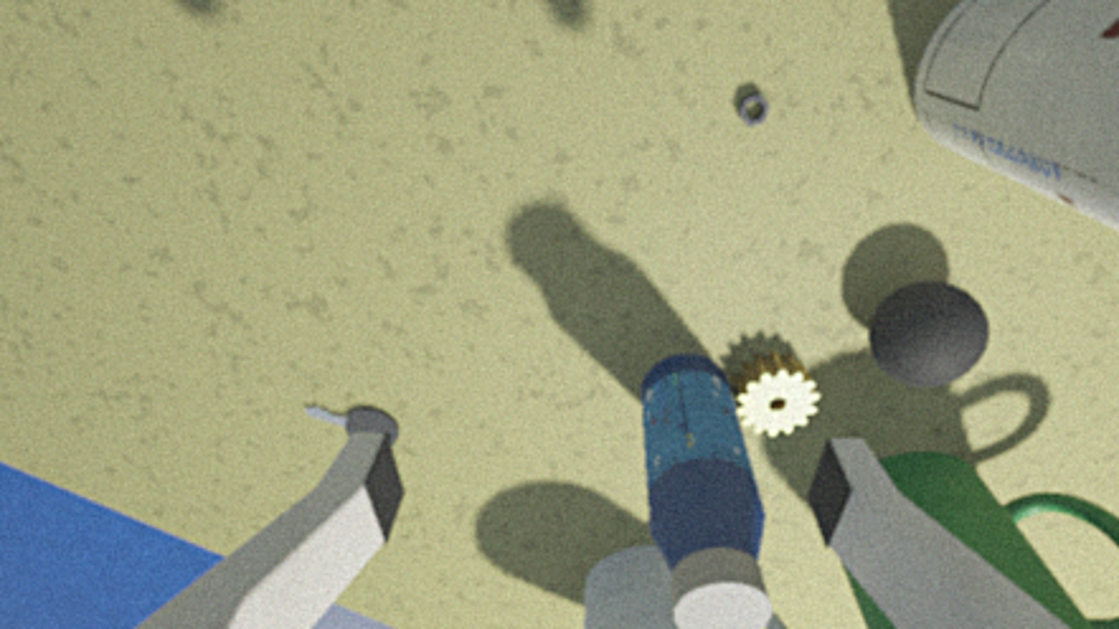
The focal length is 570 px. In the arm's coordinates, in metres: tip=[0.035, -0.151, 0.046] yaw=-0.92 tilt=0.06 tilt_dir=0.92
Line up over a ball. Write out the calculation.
Ball: pixel (929, 333)
Spot straight below the gripper: (610, 253)
Error right in the picture ≈ 0.119 m
Error up in the picture ≈ -0.014 m
Picture right, in the arm's axes = (cos(yaw), sin(yaw)) = (cos(-0.92), sin(-0.92)) = (0.606, -0.796)
Picture up, in the arm's axes = (-sin(yaw), cos(yaw)) = (0.796, 0.606)
Move = error right · picture right + error up · picture up = 0.119 · (0.606, -0.796) + (-0.014) · (0.796, 0.606) = (0.061, -0.103) m
Target = tip + move = (0.035, -0.151) + (0.061, -0.103) = (0.096, -0.254) m
Length of the move = √(0.061² + (-0.103)²) = 0.120 m
Lined up before moving (within 0.02 m)? 0.120 ≥ 0.02, so no
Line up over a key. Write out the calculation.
Key: pixel (361, 419)
Spot straight below the gripper: (610, 253)
Error right in the picture ≈ -0.123 m
Error up in the picture ≈ -0.089 m
Picture right, in the arm's axes = (cos(yaw), sin(yaw)) = (cos(-0.92), sin(-0.92)) = (0.606, -0.796)
Picture up, in the arm's axes = (-sin(yaw), cos(yaw)) = (0.796, 0.606)
Move = error right · picture right + error up · picture up = -0.123 · (0.606, -0.796) + (-0.089) · (0.796, 0.606) = (-0.145, 0.044) m
Target = tip + move = (0.035, -0.151) + (-0.145, 0.044) = (-0.110, -0.107) m
Length of the move = √((-0.145)² + 0.044²) = 0.152 m
Lined up before moving (within 0.02 m)? 0.152 ≥ 0.02, so no
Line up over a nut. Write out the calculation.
Nut: pixel (759, 117)
Spot straight below the gripper: (610, 253)
Error right in the picture ≈ 0.052 m
Error up in the picture ≈ 0.053 m
Picture right, in the arm's axes = (cos(yaw), sin(yaw)) = (cos(-0.92), sin(-0.92)) = (0.606, -0.796)
Picture up, in the arm's axes = (-sin(yaw), cos(yaw)) = (0.796, 0.606)
Move = error right · picture right + error up · picture up = 0.052 · (0.606, -0.796) + 0.053 · (0.796, 0.606) = (0.074, -0.009) m
Target = tip + move = (0.035, -0.151) + (0.074, -0.009) = (0.109, -0.160) m
Length of the move = √(0.074² + (-0.009)²) = 0.075 m
Lined up before moving (within 0.02 m)? 0.075 ≥ 0.02, so no
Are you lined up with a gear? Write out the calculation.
Gear: pixel (772, 381)
Spot straight below the gripper: (610, 253)
Error right in the picture ≈ 0.072 m
Error up in the picture ≈ -0.050 m
Picture right, in the arm's axes = (cos(yaw), sin(yaw)) = (cos(-0.92), sin(-0.92)) = (0.606, -0.796)
Picture up, in the arm's axes = (-sin(yaw), cos(yaw)) = (0.796, 0.606)
Move = error right · picture right + error up · picture up = 0.072 · (0.606, -0.796) + (-0.050) · (0.796, 0.606) = (0.004, -0.088) m
Target = tip + move = (0.035, -0.151) + (0.004, -0.088) = (0.039, -0.239) m
Length of the move = √(0.004² + (-0.088)²) = 0.088 m
Lined up (within 0.02 m)? 0.088 ≥ 0.02, so no
